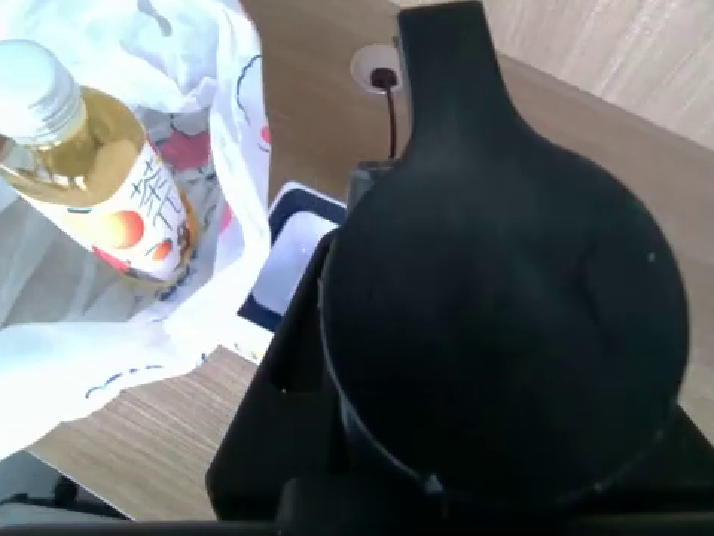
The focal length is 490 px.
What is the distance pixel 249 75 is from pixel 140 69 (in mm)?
92

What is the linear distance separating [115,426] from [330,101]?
31.2cm

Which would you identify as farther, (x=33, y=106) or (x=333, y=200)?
(x=333, y=200)

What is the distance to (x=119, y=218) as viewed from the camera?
0.902 feet

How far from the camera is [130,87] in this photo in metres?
0.377

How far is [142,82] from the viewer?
1.230 feet

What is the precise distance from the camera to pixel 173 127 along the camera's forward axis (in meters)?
0.405

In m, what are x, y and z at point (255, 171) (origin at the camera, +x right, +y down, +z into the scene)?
(-0.067, -0.064, 0.324)

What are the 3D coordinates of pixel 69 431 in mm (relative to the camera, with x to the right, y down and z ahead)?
(-187, 106, 326)

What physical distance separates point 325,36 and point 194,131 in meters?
0.169

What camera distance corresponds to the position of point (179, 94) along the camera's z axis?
15.00 inches

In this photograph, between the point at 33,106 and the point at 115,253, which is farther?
the point at 115,253

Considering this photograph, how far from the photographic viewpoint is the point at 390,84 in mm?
458

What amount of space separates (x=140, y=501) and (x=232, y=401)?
0.079 metres

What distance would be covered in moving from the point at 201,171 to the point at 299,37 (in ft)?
0.582

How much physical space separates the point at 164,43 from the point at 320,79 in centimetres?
14.4

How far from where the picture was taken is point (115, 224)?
0.909 feet

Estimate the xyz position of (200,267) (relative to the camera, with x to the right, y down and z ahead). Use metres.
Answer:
(-0.122, -0.001, 0.387)

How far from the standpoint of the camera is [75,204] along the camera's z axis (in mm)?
256

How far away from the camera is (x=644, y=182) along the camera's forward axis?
0.425m
